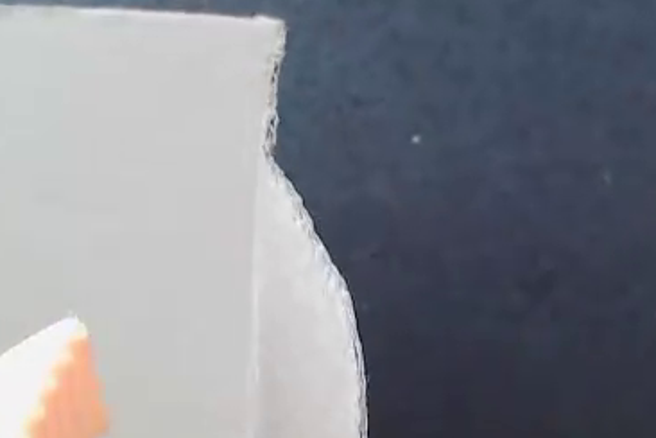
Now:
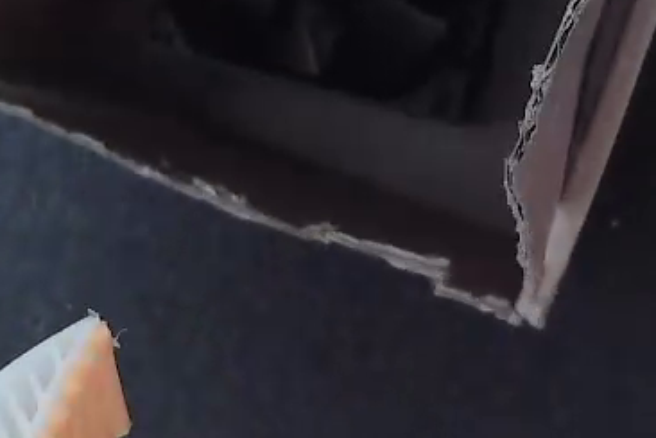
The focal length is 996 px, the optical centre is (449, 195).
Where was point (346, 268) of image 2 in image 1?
out of view
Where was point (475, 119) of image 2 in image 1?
out of view
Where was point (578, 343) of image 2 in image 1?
out of view
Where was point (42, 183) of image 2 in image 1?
out of view
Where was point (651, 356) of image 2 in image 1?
out of view
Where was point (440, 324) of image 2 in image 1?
out of view
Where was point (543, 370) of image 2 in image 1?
out of view
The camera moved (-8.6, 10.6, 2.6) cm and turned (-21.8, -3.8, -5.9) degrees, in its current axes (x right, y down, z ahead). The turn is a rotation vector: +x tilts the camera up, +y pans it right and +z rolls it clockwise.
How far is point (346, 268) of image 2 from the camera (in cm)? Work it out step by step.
In image 1: out of view, so can't triangulate
Depth ≈ 29.4 cm
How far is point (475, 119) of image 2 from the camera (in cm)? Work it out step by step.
In image 1: out of view, so can't triangulate
Depth ≈ 28.1 cm
